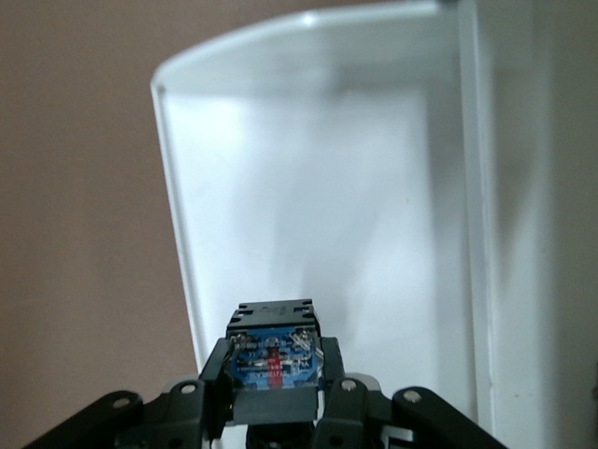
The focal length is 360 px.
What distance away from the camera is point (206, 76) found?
0.241 m

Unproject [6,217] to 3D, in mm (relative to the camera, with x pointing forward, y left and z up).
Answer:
(281, 231, 7)

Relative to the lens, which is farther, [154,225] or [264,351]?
[154,225]

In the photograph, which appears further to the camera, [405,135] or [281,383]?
[405,135]

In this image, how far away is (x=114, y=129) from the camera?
0.278 metres

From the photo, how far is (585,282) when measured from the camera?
0.228m

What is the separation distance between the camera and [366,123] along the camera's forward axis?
22.9cm

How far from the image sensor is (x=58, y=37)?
0.879ft

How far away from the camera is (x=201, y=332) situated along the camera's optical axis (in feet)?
0.858

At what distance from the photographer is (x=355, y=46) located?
0.220m

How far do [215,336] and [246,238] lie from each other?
74 mm

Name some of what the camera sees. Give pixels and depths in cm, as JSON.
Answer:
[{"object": "bluish-based button", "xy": [275, 355], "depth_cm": 13.4}]

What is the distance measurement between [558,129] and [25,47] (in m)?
0.372

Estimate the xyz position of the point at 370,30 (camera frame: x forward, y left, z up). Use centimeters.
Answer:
(21.3, -4.1, 11.6)

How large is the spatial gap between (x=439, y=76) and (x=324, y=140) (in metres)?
0.080

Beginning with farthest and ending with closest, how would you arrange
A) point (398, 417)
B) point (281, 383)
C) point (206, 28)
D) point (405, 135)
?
point (206, 28), point (405, 135), point (281, 383), point (398, 417)

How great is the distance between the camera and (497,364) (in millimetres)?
237

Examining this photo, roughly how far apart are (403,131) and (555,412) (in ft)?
0.705
